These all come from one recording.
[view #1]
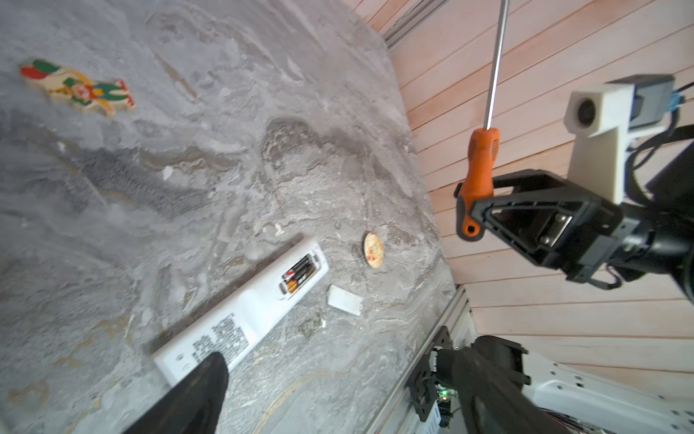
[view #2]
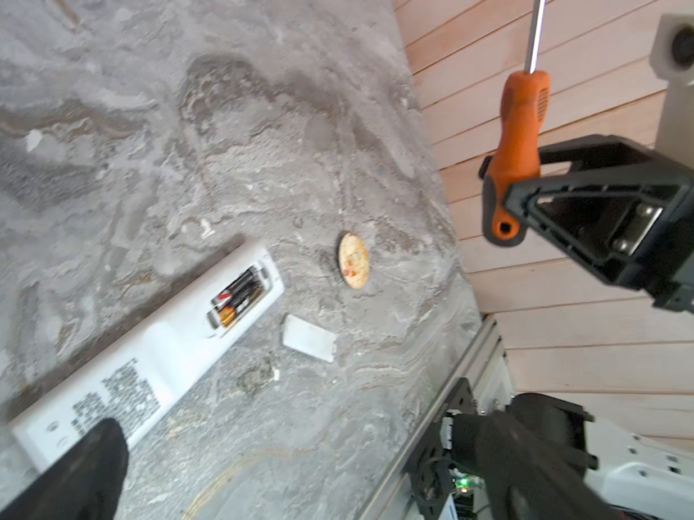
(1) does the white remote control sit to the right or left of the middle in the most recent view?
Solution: Left.
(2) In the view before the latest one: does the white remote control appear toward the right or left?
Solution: Left.
